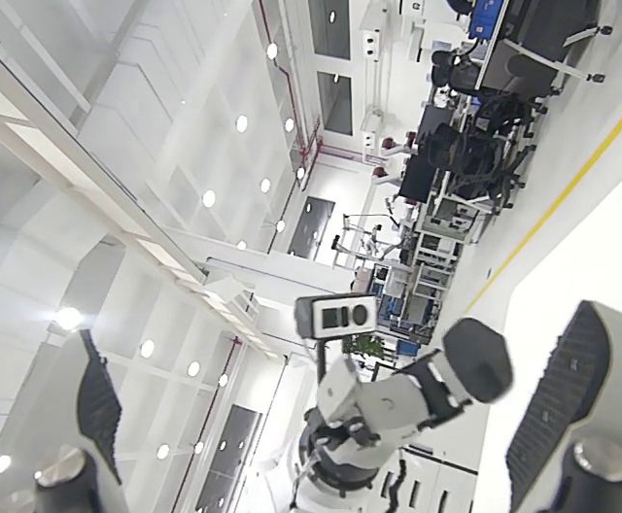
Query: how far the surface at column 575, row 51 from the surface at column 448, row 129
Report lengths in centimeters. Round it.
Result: Roughly 153 cm.
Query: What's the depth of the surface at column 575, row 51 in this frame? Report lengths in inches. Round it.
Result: It's about 140 in away.
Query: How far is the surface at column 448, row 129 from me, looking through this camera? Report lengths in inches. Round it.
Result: It's roughly 196 in from the lens.
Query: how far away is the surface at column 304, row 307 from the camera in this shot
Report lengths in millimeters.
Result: It's 385 mm away.
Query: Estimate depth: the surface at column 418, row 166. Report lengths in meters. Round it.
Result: It's 5.29 m away.
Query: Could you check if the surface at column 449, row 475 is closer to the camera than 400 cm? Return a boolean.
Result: true
